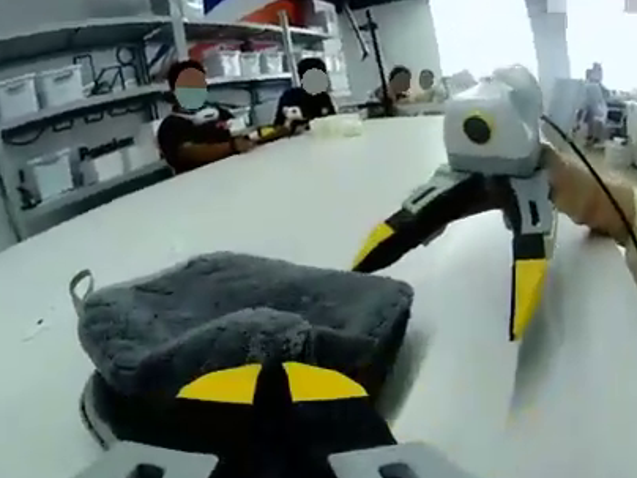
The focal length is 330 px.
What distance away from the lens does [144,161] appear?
80.83 inches

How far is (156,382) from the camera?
14.1cm

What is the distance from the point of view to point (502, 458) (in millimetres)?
129

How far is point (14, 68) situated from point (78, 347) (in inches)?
102.07

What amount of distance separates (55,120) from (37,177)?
689 millimetres

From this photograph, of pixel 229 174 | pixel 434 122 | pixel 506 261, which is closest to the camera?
pixel 506 261

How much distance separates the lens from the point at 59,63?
173.3cm

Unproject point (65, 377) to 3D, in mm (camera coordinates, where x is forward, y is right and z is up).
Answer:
(214, -216, -130)

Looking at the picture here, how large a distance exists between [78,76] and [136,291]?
210.1 cm

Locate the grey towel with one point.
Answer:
(240, 328)

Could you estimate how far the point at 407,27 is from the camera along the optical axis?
15.279ft

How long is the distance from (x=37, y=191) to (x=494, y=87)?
2292mm

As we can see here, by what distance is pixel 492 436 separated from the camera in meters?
0.144

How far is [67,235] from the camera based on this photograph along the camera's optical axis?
630mm

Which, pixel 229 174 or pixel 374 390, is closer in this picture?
pixel 374 390

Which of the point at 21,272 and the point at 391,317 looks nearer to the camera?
the point at 391,317

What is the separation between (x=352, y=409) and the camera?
87 millimetres

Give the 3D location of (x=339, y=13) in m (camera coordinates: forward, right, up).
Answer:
(4.744, 0.498, 3.782)
